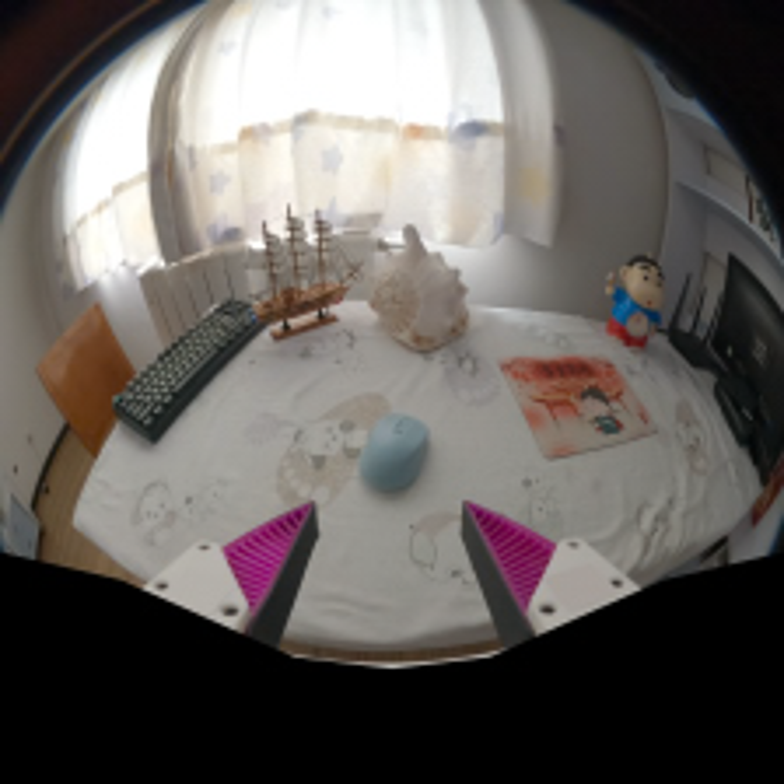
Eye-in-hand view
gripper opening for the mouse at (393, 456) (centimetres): 5.9
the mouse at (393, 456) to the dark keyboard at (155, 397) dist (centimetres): 35.3
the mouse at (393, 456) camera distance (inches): 12.0
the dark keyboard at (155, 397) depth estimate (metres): 0.345
